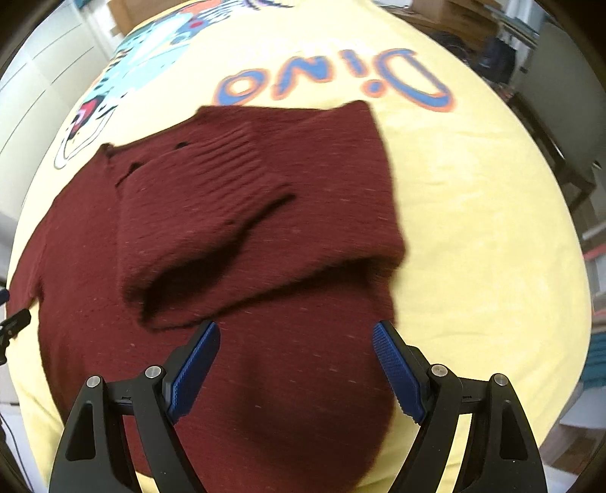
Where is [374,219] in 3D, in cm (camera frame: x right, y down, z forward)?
(4.9, -2.7, 14.7)

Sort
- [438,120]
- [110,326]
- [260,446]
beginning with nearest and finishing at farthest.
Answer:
[260,446] → [110,326] → [438,120]

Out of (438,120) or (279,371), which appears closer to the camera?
(279,371)

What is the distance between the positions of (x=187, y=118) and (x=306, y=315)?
0.288 meters

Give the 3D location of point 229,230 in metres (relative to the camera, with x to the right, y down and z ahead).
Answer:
(-0.049, -0.021, 0.158)

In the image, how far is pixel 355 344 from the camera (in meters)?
0.152

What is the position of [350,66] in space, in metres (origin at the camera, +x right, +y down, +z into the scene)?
(0.076, -0.286, 0.253)

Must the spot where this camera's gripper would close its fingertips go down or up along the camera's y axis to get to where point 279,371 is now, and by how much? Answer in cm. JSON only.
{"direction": "down", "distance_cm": 4.2}

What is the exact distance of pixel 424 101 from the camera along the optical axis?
0.221m

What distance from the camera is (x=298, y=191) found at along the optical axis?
0.570ft

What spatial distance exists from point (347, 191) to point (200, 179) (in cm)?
12.4

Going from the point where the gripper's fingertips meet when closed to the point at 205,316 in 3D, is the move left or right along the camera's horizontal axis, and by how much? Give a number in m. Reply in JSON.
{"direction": "left", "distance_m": 0.073}

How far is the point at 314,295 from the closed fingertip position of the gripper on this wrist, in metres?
0.038

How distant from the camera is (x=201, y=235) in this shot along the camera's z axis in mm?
149

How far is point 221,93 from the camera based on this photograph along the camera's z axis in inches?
9.98

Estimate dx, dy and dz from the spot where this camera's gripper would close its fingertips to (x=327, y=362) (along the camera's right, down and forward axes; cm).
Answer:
(1.8, 3.4, 2.0)

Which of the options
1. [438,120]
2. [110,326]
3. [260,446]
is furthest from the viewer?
[438,120]

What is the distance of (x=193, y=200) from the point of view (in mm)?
172

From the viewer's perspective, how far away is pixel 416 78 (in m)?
0.243

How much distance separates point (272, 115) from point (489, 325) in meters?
0.287

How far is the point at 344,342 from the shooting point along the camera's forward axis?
6.02 inches

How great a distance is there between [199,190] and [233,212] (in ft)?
0.145

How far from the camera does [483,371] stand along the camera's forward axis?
13.8cm

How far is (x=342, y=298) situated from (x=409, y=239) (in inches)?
2.98

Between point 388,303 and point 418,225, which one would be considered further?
point 418,225

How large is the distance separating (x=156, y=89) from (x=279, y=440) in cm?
56.2

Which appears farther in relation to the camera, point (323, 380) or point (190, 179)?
point (190, 179)
